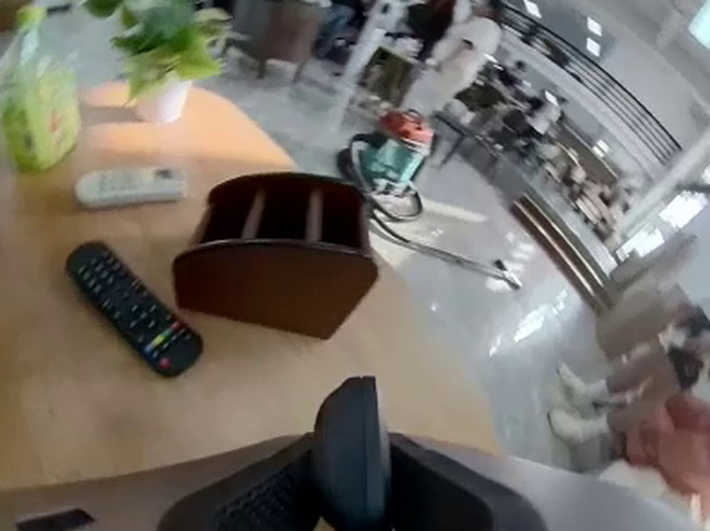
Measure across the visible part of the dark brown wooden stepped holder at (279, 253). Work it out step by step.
Real size ≈ 14.2 cm
Edge pixels: (263, 324), (296, 174)
Apparent size = √((296 − 263)² + (324 − 174)²) = 154 px
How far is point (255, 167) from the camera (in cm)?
40.0
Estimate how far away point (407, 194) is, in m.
1.611
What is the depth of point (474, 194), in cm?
242.6
